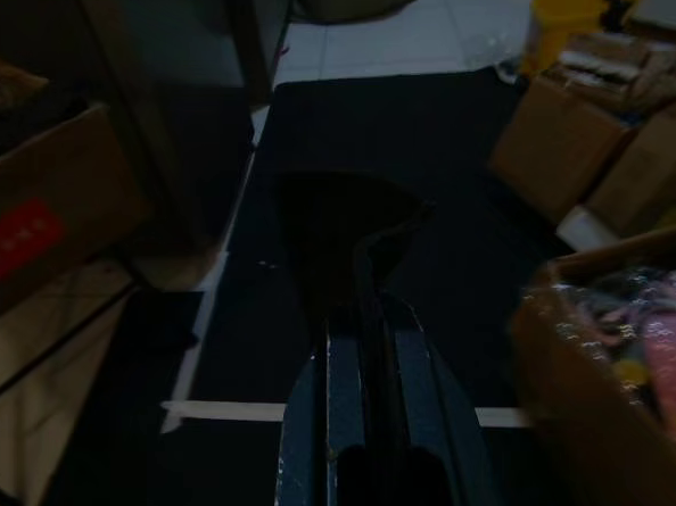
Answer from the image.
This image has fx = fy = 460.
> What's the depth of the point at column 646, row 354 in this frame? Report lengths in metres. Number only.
0.472
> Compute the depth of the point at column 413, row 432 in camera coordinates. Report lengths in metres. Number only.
0.068
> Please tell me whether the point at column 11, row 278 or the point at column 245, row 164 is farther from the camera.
point at column 245, row 164
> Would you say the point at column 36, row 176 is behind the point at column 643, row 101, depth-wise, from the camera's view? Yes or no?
No
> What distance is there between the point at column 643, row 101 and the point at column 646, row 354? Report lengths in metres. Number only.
0.586
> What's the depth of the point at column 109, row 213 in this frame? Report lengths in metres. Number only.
0.630
